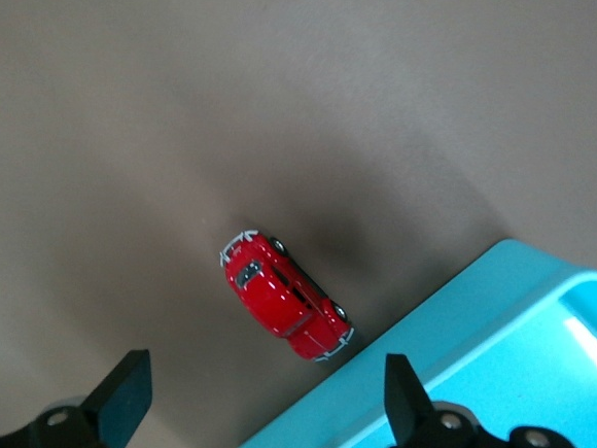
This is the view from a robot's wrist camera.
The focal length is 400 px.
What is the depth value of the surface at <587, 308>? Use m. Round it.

0.26

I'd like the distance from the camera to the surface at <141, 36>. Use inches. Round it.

11

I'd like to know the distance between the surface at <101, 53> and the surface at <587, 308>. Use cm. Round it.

38

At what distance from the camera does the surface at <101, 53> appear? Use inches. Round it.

11

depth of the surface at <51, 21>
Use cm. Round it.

28

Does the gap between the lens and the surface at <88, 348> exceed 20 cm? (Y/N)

Y

